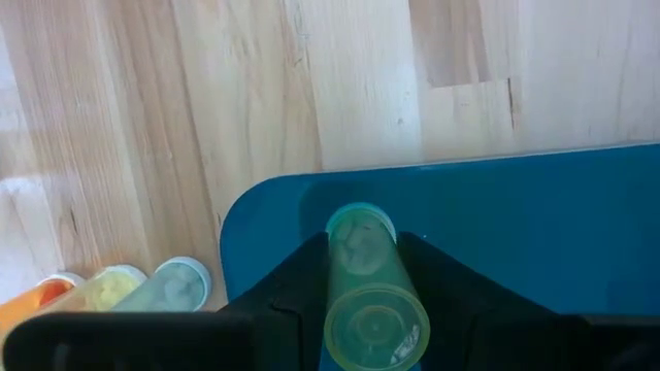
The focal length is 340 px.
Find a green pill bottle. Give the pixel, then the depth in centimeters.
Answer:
(368, 283), 7.5 centimeters

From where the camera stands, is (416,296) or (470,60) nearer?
(416,296)

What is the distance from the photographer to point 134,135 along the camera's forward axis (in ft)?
0.487

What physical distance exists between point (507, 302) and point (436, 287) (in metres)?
0.015

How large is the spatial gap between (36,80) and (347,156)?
0.141m

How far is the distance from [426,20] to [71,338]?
0.484 ft

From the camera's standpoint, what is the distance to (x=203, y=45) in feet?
0.464

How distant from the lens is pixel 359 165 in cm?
14.6

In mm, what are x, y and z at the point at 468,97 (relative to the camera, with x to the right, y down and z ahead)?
(58, -38, 140)

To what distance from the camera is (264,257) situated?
0.153 metres

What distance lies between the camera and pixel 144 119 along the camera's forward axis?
0.147 metres

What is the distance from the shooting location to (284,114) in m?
0.145

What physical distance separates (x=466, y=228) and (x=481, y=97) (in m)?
0.056

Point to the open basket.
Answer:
(536, 206)

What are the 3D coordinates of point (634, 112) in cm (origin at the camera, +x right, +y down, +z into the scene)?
(12.6, -3.1, 13.8)

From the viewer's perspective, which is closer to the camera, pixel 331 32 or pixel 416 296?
pixel 416 296

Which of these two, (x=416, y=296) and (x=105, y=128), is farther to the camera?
(x=105, y=128)

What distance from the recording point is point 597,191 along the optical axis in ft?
0.468

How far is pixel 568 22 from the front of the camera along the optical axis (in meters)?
0.134
